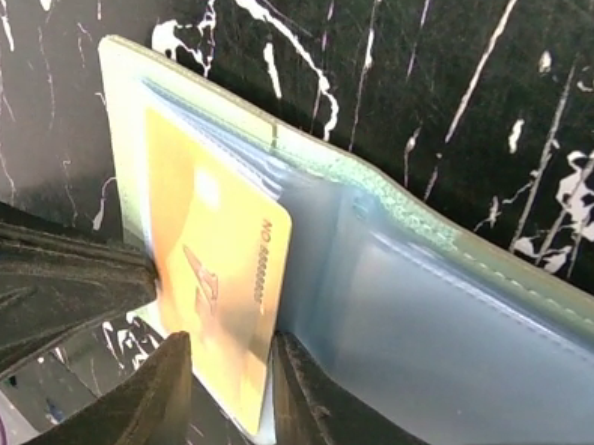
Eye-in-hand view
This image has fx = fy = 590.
Is the closest approach of the TCP's axis to the tan-orange credit card within 3.6 centimetres? Write 1 for yes and 0 for no.
1
After a 4 centimetres push forward along its pointing axis, is the end effector still shy of the tan-orange credit card? Write 1 for yes and 0 for no.
0
